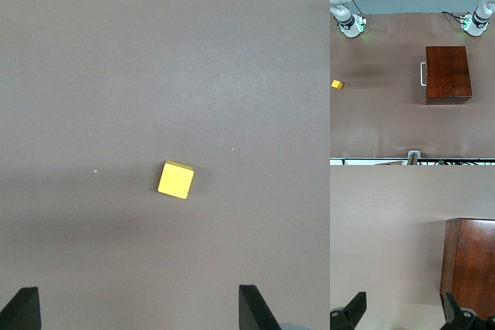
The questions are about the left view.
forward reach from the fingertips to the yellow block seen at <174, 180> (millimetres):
393
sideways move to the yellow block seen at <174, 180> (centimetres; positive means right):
3.6
